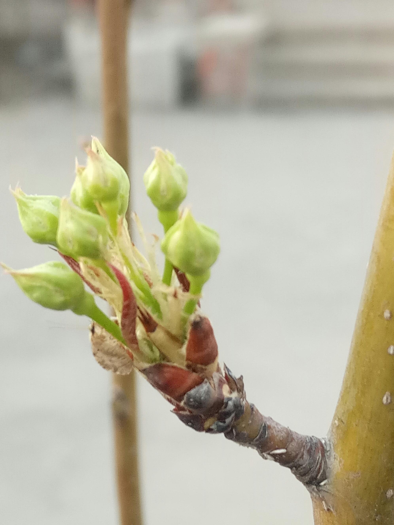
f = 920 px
- Depth reading at the cluster of flower buds @ column 132, row 279? Use metres.
- It's roughly 0.122 metres from the lens.
- What is the distance between the camera and pixel column 186, row 224? Use metres.
- It's roughly 0.113 metres from the lens.
- How far into the scene is the reddish brown bud scale @ column 127, row 309, counting from the camera? Use metres.
- About 0.117 metres from the camera.
- Tell me how far it is between the green stem @ column 98, row 317 and pixel column 166, row 343. Use metres.
- They're about 0.010 metres apart.
- Taking 0.3 metres as the threshold, is pixel column 261, row 423 beyond it from the camera?
- nope
